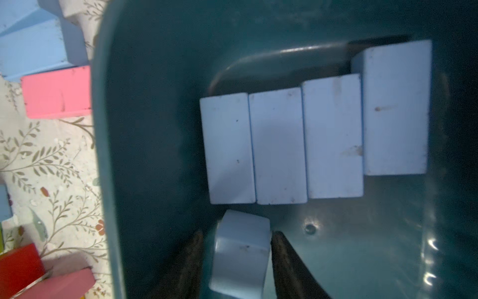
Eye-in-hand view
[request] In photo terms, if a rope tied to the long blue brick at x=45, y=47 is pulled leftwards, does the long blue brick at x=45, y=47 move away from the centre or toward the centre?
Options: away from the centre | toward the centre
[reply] away from the centre
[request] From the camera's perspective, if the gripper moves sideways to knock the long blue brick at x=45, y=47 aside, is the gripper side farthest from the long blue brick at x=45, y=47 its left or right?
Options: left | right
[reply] right
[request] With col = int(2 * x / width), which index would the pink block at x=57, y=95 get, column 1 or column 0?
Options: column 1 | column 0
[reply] column 0
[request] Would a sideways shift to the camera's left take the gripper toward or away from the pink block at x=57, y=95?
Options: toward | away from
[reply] toward
